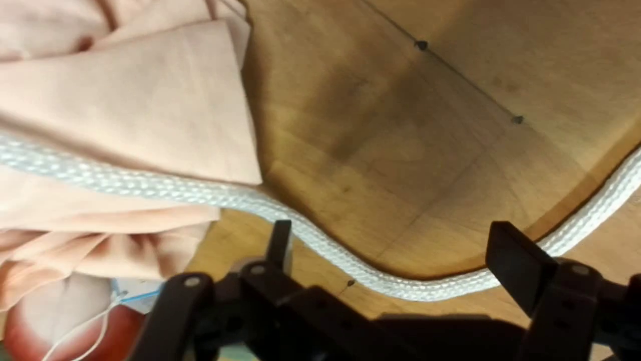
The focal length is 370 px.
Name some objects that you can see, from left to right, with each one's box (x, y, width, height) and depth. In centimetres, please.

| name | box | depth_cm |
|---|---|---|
| white braided rope | [0, 135, 641, 167] | 14.8 |
| peach cloth | [0, 0, 261, 309] | 15.3 |
| red round object | [4, 280, 140, 81] | 19.8 |

